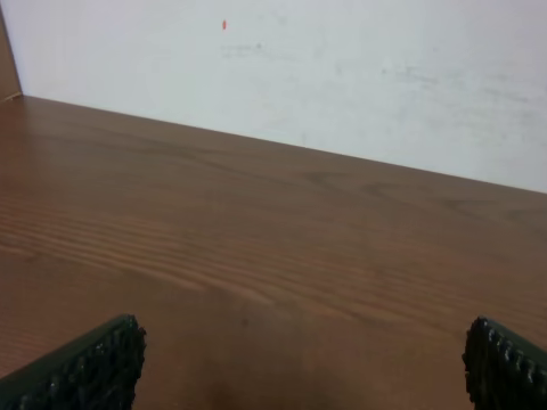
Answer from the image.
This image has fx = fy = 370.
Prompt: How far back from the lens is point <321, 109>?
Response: ~57.8 cm

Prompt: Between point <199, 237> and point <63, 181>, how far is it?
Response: ~19.2 cm

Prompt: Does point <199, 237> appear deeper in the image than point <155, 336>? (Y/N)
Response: Y

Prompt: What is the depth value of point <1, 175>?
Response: ~45.1 cm

